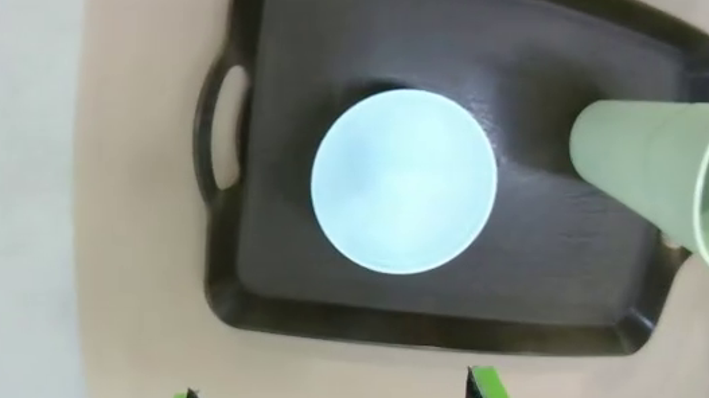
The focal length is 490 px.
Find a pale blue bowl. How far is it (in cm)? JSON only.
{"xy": [405, 164], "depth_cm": 30.3}
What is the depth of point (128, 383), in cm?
38.2
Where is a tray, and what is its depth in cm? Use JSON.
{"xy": [349, 12], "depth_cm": 31.0}
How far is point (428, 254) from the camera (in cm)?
31.5
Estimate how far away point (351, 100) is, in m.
0.33
